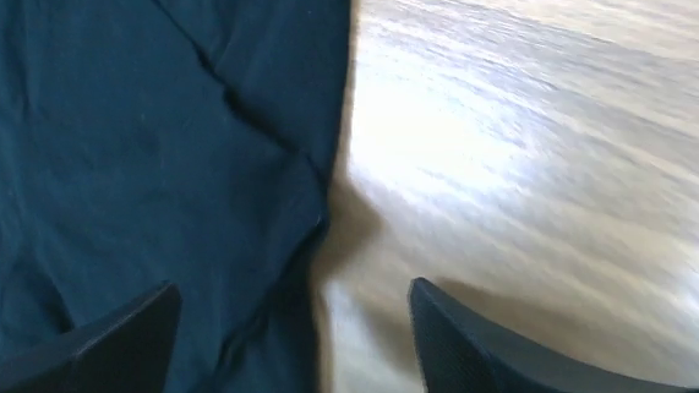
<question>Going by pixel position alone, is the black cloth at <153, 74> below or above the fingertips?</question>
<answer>above</answer>
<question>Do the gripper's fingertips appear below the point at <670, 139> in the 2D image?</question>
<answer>yes</answer>
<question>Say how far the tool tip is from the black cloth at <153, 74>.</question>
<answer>4.9 in</answer>
